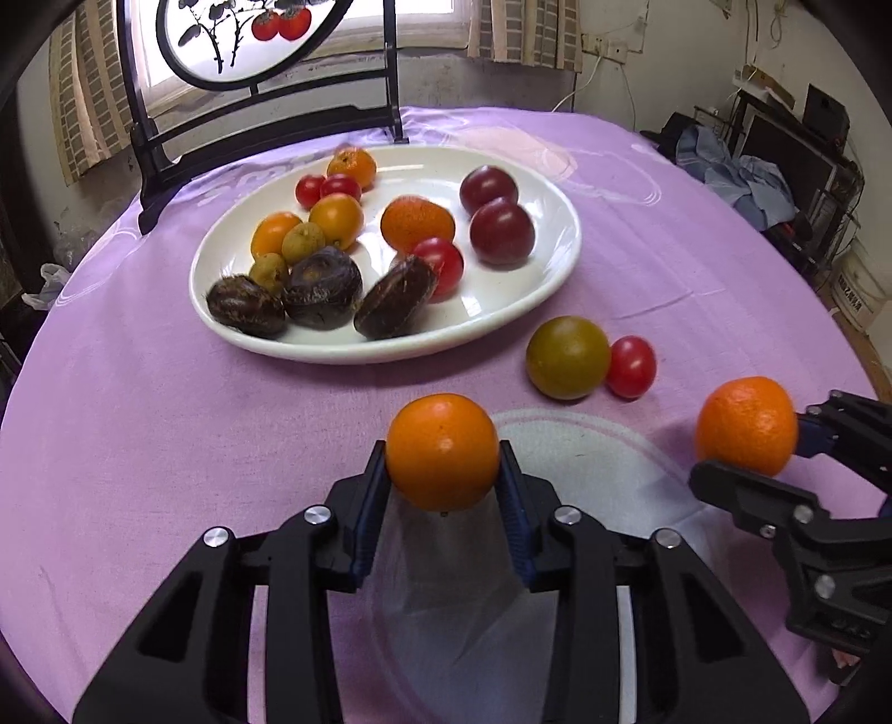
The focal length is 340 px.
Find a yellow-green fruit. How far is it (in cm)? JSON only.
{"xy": [568, 353], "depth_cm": 13.4}
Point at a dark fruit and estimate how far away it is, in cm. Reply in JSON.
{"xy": [240, 302], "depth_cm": 13.2}
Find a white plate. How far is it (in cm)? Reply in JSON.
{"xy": [490, 297], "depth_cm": 18.3}
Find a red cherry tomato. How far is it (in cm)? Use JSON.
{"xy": [633, 360], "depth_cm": 14.0}
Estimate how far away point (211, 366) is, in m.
0.16
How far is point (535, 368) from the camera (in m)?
0.14
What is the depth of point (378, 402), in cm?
15.0
